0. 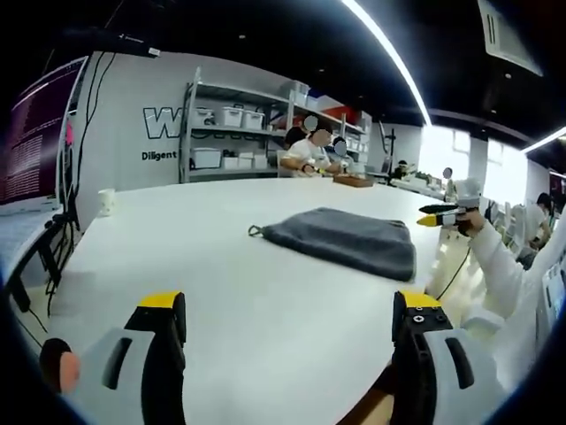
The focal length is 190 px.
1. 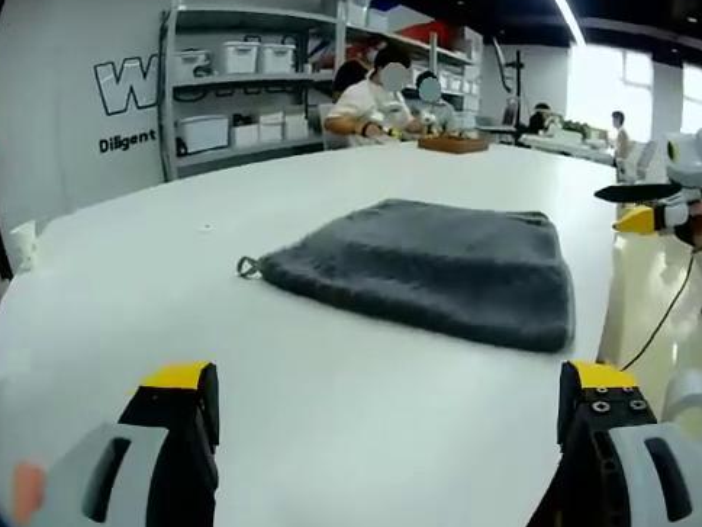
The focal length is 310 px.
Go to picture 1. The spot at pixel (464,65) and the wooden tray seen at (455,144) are 4.0m apart.
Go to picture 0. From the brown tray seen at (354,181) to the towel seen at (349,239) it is 1.2m.
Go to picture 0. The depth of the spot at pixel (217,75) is 2.2m.
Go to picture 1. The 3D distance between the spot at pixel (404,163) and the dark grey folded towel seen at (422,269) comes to 0.8m.
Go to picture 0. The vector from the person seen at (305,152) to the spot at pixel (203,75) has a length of 2.1m.
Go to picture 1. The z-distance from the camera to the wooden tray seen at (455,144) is 1.3m.
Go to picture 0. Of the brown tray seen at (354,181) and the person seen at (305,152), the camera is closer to the brown tray.
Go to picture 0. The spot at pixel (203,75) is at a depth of 2.1m.
